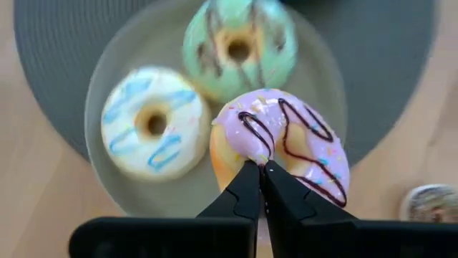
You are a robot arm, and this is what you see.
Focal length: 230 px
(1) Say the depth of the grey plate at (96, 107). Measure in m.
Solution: 0.174
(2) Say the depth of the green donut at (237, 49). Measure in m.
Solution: 0.170
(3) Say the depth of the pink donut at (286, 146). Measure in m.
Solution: 0.122
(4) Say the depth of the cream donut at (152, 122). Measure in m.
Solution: 0.169
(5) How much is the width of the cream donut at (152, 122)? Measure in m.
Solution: 0.074
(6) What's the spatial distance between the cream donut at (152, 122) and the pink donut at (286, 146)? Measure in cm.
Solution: 10.0
